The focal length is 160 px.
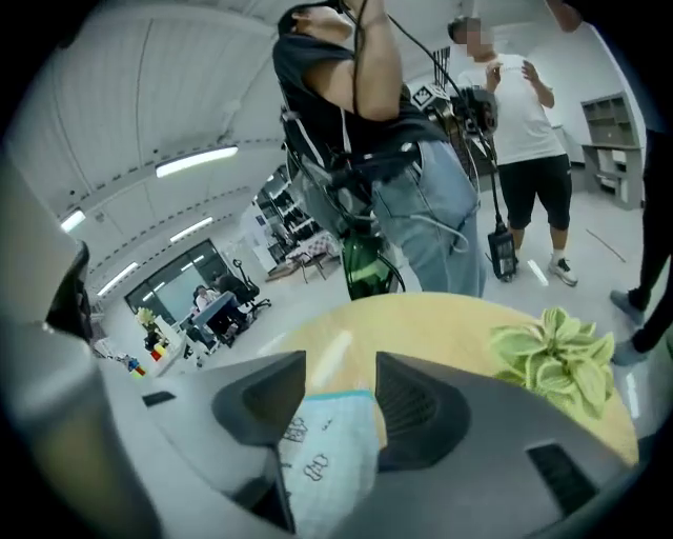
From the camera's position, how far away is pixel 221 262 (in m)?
4.79

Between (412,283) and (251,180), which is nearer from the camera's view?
(412,283)

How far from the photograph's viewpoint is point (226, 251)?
15.165 ft

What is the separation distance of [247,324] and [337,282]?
73.94 inches

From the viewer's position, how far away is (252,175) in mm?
3396

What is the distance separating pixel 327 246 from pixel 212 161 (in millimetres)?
2681

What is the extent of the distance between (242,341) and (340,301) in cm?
181.2

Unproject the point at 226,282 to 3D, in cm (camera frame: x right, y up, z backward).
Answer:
(-208.8, -17.8, -256.5)

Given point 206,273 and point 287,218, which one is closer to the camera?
point 287,218

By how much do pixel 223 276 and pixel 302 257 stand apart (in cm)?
155.5

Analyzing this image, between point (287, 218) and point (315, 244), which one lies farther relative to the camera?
point (287, 218)

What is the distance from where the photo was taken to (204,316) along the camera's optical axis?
1.87 meters

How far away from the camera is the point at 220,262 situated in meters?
4.76

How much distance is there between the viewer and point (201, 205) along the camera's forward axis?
9.897 ft

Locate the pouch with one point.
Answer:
(327,454)

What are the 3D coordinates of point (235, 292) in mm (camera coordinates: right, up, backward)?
(-1909, -348, -2576)

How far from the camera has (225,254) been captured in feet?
15.09

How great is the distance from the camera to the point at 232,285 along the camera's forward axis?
2633 millimetres
